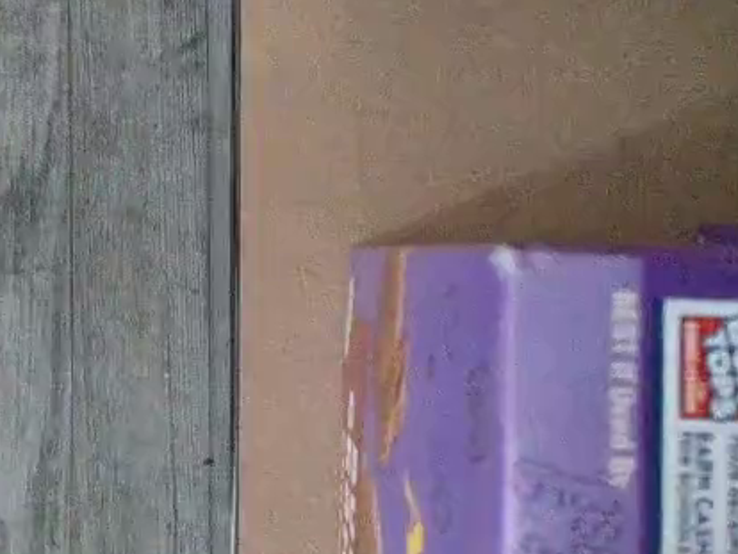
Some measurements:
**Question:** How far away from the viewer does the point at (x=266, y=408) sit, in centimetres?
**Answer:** 30.3 cm

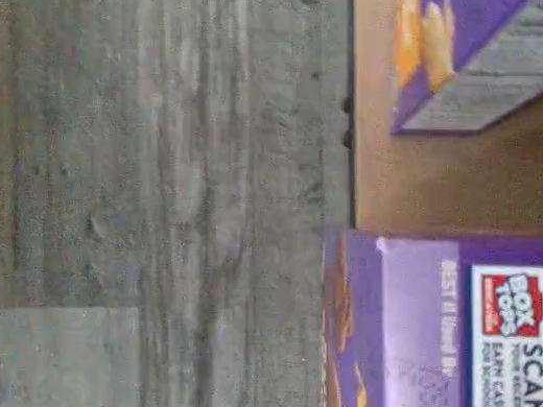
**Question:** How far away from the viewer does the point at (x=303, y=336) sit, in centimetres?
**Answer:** 42.0 cm

